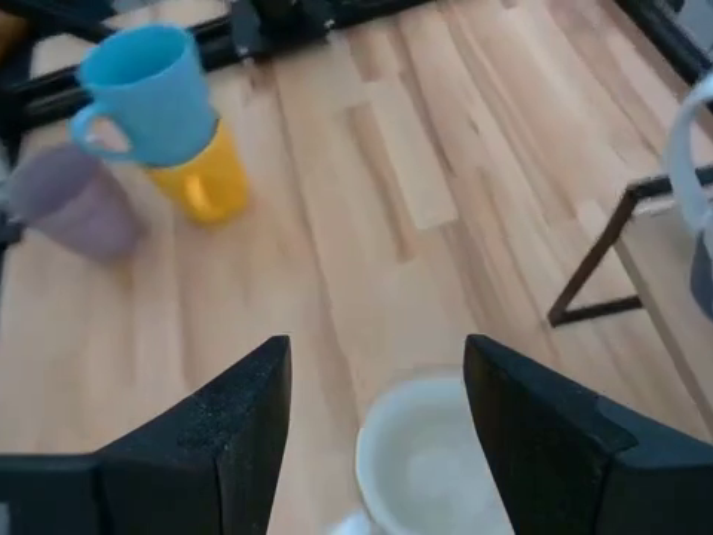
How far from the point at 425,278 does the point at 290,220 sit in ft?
0.479

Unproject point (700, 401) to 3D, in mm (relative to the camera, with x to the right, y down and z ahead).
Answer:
(155, 61, 222)

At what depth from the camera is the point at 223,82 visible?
0.586 m

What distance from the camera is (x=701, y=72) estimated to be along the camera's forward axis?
46.7 cm

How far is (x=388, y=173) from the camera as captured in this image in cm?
48.3

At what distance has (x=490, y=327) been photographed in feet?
1.298

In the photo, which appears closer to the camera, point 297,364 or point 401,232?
point 297,364

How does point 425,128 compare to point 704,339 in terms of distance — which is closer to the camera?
point 704,339

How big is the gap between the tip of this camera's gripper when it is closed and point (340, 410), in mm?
288

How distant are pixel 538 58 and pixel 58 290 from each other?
56.1cm

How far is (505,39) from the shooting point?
545 millimetres

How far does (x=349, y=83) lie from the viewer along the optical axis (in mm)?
551

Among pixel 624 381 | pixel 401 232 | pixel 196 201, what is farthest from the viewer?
pixel 401 232

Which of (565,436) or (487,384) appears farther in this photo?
(487,384)

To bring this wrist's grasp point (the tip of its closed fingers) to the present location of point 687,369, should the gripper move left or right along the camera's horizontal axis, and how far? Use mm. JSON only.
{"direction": "right", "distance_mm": 147}

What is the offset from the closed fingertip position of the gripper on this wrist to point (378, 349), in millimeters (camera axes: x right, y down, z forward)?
(12, 49, 290)

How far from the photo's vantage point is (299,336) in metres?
0.415

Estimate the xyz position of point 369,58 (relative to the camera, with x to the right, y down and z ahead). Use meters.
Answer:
(0.014, -0.244, 0.564)

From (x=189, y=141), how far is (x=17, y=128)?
36.8 centimetres

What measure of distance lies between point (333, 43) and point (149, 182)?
277 mm

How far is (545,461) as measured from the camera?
0.075 meters

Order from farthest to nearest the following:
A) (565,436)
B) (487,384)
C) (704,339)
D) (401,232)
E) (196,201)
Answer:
(401,232), (196,201), (704,339), (487,384), (565,436)

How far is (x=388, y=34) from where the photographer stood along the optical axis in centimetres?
57.9

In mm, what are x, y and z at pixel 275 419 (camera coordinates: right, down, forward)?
(-15, 28, 87)

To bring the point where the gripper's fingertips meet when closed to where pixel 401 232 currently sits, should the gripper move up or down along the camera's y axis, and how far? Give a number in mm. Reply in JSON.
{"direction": "up", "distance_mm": 51}

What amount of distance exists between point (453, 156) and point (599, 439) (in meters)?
0.443

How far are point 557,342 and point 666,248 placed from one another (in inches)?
5.88
